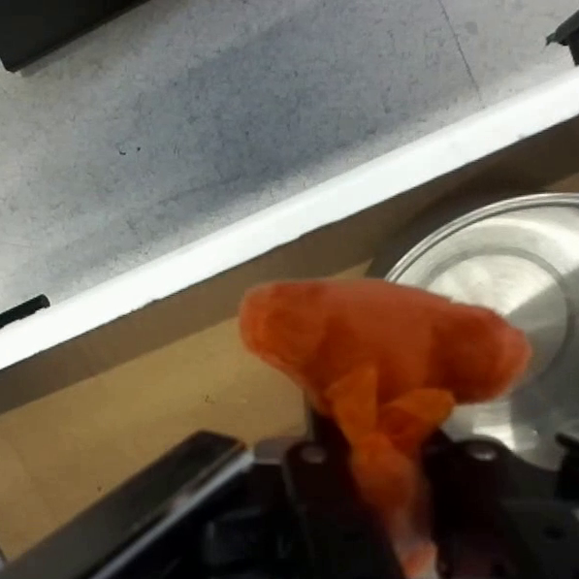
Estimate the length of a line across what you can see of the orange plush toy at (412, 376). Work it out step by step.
Real size ≈ 4.1 cm
Opposite edges: (339, 429), (498, 316)
Size in the image = sqrt((498 - 339)^2 + (429 - 316)^2) = 195 px
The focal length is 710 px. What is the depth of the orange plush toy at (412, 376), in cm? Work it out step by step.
Distance = focal length * real size / size in the image = 710 * 4.1 / 195 = 14.9 cm
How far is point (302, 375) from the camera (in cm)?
14.8
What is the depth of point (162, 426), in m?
0.310
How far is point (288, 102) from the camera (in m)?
0.740
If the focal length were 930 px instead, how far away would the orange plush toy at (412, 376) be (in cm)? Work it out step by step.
Distance = focal length * real size / size in the image = 930 * 4.1 / 195 = 19.6 cm
